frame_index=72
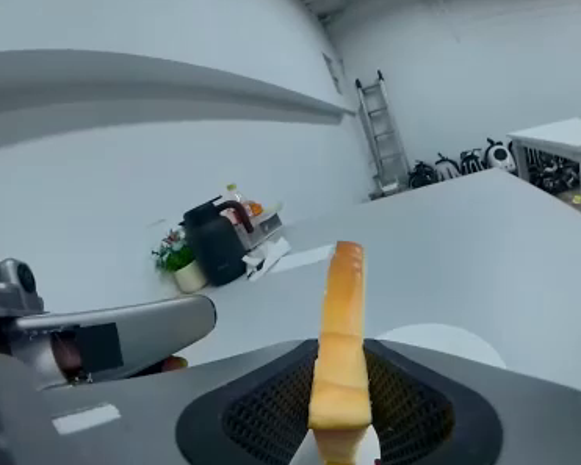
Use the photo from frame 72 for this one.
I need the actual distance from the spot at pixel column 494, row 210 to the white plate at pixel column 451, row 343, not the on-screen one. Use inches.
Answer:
9 inches
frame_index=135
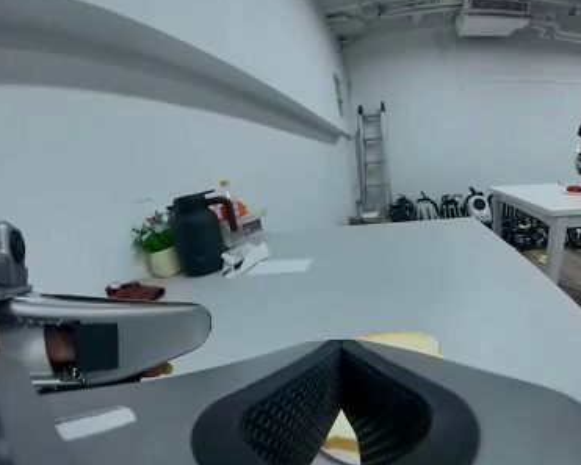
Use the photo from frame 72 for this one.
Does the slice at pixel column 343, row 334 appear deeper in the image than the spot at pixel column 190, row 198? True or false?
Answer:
False
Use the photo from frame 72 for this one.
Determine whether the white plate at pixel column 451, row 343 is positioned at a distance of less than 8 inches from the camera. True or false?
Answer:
True
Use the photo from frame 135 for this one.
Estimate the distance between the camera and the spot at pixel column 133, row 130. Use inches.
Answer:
18 inches
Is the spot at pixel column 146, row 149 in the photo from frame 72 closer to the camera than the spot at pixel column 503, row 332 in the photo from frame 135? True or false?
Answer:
False
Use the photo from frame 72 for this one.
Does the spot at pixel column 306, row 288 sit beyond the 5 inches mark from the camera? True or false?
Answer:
True
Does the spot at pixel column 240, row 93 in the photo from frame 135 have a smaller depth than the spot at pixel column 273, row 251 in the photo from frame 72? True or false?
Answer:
False
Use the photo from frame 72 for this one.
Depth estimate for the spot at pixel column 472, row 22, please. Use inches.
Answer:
50 inches
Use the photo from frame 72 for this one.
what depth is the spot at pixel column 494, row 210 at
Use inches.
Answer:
10 inches
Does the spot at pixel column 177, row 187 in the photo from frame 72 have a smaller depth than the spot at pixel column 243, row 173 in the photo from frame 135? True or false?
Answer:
True
